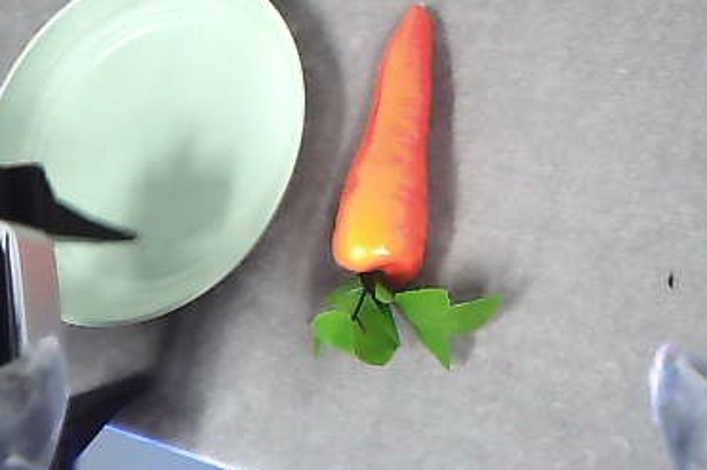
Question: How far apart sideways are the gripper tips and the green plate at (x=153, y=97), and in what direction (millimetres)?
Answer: 118 mm left

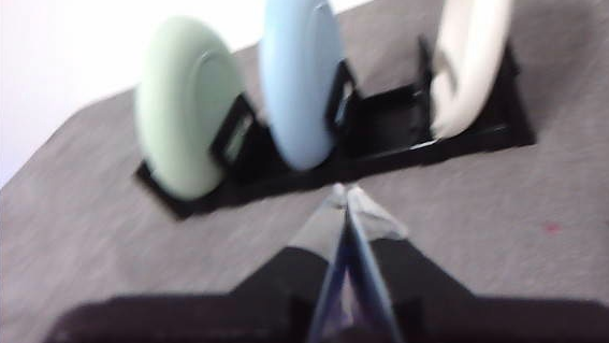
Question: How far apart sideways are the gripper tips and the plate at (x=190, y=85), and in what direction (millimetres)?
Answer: 148 mm left

